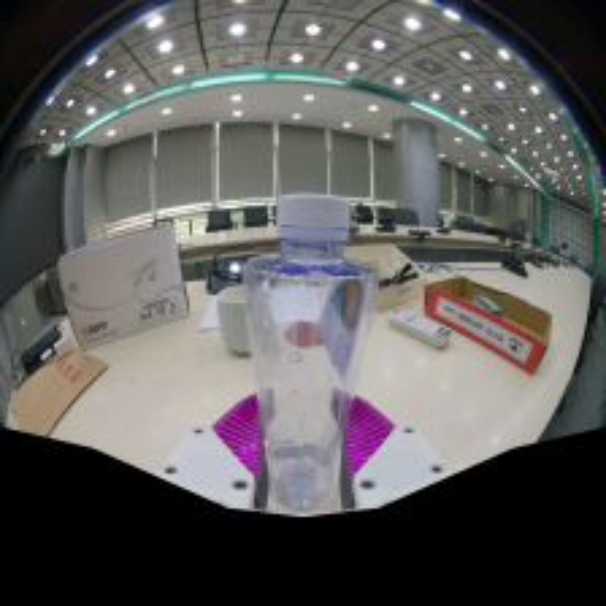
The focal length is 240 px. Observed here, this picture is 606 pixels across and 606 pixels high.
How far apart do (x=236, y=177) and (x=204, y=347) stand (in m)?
5.081

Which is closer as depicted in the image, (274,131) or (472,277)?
(472,277)

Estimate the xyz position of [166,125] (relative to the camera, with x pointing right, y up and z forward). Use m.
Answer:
(-2.841, 3.619, 3.105)

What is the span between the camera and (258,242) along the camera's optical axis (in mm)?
1766

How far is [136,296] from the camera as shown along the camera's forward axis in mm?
423

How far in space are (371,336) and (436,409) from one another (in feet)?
0.671

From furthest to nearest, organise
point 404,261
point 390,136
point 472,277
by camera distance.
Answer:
point 390,136, point 472,277, point 404,261

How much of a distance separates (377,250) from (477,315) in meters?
0.372

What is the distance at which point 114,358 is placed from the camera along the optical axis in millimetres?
348

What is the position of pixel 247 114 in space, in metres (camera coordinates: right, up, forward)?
(-1.160, 3.804, 3.556)

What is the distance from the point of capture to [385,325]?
47.7cm

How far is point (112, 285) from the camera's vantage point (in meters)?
0.376

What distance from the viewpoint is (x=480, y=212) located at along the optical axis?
749.6 centimetres

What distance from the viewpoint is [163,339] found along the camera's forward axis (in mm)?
428

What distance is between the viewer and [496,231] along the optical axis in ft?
23.474

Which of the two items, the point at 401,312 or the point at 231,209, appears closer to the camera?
the point at 401,312

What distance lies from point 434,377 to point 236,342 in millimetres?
323

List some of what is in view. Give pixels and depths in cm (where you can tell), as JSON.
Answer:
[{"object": "small white box", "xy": [423, 334], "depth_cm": 40.8}, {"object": "light tabletop", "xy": [163, 380], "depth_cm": 31.7}, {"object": "white board", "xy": [123, 282], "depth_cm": 39.3}, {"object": "brown flat box", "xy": [55, 393]}, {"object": "clear plastic water bottle", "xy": [307, 339]}]
